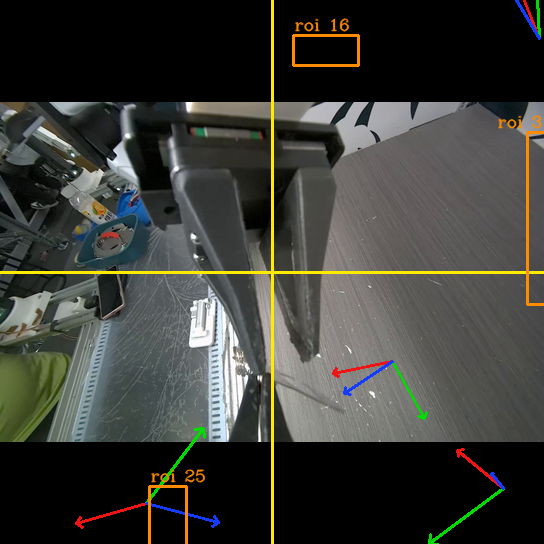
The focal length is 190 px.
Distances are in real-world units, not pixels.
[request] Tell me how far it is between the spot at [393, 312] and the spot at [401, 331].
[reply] about 0.036 m
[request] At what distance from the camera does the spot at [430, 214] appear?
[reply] about 0.438 m
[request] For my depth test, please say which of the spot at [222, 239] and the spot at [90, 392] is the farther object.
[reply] the spot at [90, 392]
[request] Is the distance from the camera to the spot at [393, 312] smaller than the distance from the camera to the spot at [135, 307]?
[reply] yes
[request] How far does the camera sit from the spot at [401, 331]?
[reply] about 0.360 m
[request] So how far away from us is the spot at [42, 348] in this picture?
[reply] about 0.782 m
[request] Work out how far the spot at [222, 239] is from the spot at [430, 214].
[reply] about 0.558 m
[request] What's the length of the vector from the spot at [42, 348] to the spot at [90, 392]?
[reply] about 0.532 m
